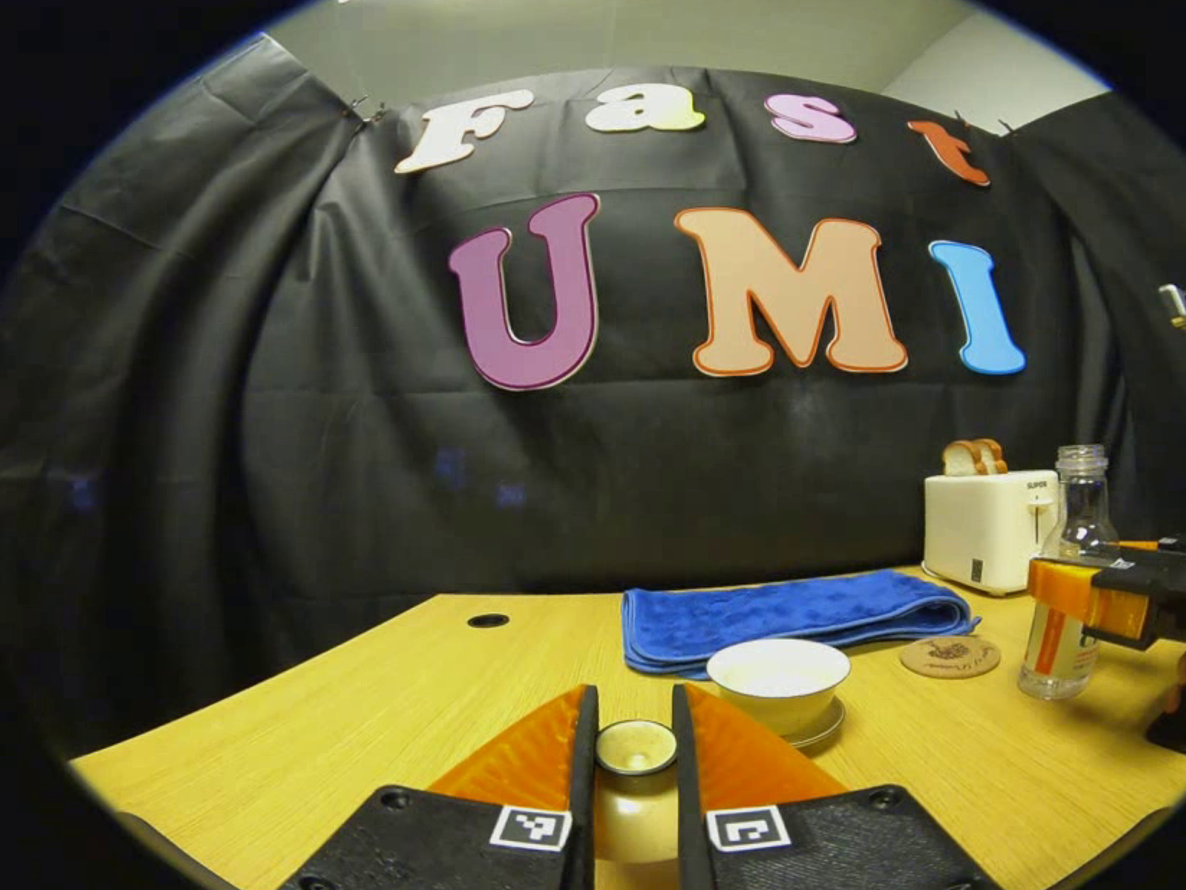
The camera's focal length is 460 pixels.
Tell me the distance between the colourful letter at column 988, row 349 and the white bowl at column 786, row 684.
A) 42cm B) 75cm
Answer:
B
